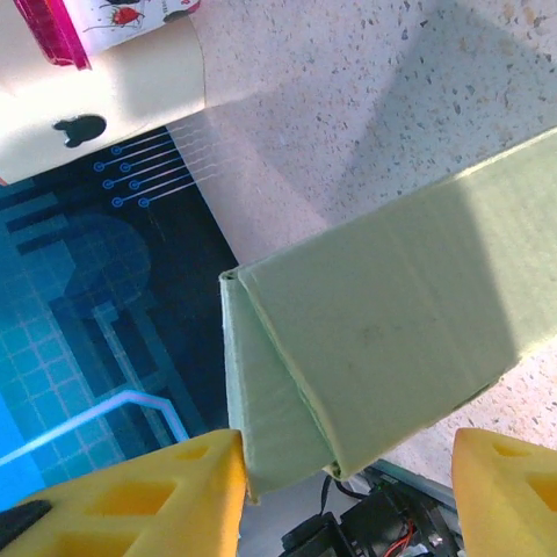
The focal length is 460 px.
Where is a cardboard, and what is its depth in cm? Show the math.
Pixel: (368, 330)
Edges: (398, 199), (482, 390)
Span in pixels = √((482 - 398)² + (390 - 199)²) = 209 px
Real span ≈ 4.1 cm
Distance from the camera = focal length · real span / span in pixels = 460 · 4.1 / 209 = 9.0 cm
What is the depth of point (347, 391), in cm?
8.1
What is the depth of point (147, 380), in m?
0.743
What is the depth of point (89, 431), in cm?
70.6
